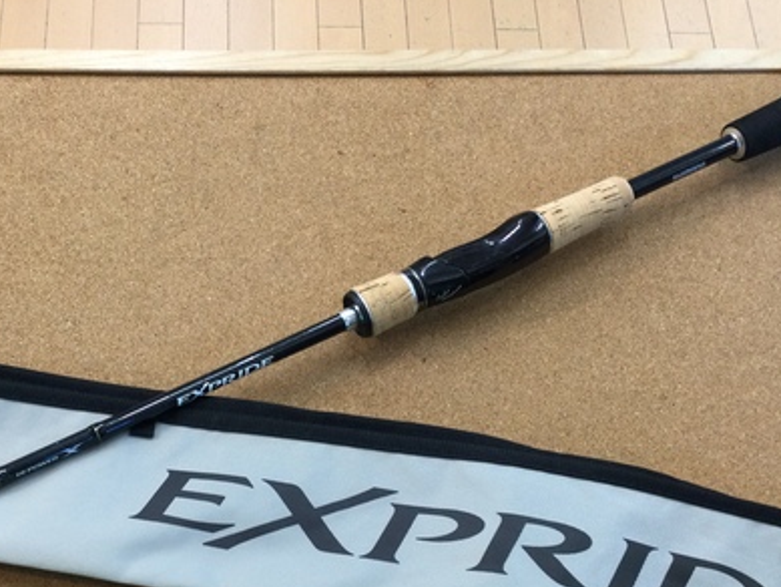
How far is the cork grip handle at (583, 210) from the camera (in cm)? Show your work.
Endpoints: (546, 229), (633, 191)
Physical size ≈ 4.7 cm
Apparent size = √((633 − 546)² + (229 − 191)²) = 95 px
Focal length ≈ 1080 px
Depth = focal length × physical size ÷ apparent size = 1080 × 4.7 ÷ 95 = 53.4 cm
